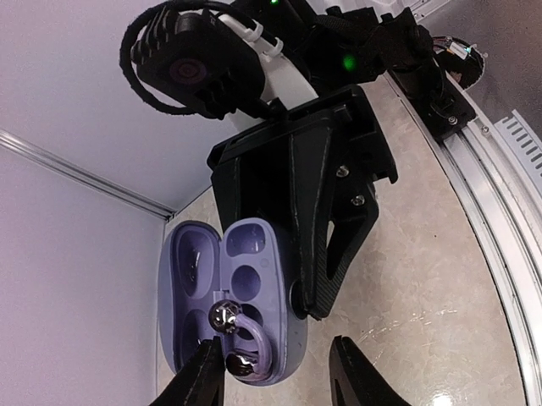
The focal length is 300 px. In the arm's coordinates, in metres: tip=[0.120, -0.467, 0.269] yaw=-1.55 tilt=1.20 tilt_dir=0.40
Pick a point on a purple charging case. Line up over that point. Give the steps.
Purple charging case: pixel (246, 268)
Spot straight below the gripper: (275, 351)
Offset right in the image ~ -0.003 m
Offset up in the image ~ 0.029 m
Image right, in the arm's axes = (cos(yaw), sin(yaw)) = (cos(-1.55), sin(-1.55)) = (0.021, -1.000)
Image up, in the arm's axes = (-sin(yaw), cos(yaw)) = (1.000, 0.021)
Move = offset right * image right + offset up * image up = -0.003 * (0.021, -1.000) + 0.029 * (1.000, 0.021) = (0.029, 0.004) m
Target = tip + move = (0.120, -0.467) + (0.029, 0.004) = (0.149, -0.463) m
Distance to move = sqrt(0.029**2 + 0.004**2) = 0.029 m
Lined up already (within 0.02 m)? 0.029 >= 0.02, so no
